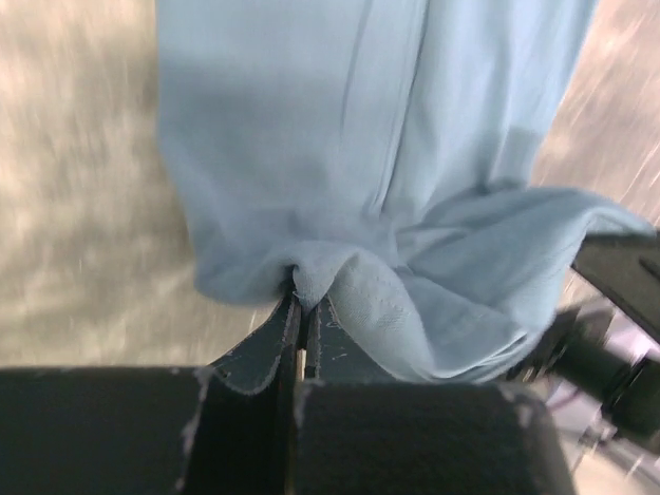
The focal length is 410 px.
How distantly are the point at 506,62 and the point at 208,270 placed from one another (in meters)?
0.197

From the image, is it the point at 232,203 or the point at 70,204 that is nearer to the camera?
the point at 70,204

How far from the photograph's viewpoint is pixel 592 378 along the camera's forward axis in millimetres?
417

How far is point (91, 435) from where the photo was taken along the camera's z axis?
30mm

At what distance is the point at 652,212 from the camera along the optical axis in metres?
0.473

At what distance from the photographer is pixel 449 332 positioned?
208mm

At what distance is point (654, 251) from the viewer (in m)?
0.194

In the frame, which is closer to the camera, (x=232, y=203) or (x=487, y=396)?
(x=487, y=396)

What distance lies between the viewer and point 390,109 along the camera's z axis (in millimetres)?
212

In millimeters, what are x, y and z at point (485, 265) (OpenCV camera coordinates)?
(80, 9, 214)

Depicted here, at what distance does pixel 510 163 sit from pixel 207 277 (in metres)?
0.196

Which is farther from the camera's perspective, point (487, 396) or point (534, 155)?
point (534, 155)

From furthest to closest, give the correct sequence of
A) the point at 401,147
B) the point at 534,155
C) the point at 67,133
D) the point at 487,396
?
the point at 534,155, the point at 401,147, the point at 67,133, the point at 487,396

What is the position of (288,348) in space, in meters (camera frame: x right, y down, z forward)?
(-0.009, 0.022, 0.090)

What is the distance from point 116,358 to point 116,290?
3.6 centimetres

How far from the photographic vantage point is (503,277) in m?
0.206

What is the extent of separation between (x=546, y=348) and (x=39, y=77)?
47.3cm

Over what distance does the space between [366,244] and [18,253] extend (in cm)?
15.7

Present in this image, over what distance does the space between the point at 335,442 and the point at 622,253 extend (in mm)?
222

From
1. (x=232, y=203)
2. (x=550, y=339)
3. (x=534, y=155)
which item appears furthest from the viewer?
(x=550, y=339)

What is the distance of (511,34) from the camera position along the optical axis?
22.7 centimetres

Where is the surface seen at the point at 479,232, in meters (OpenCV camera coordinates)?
(0.084, -0.008, 0.231)

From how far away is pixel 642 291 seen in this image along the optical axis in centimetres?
20.0
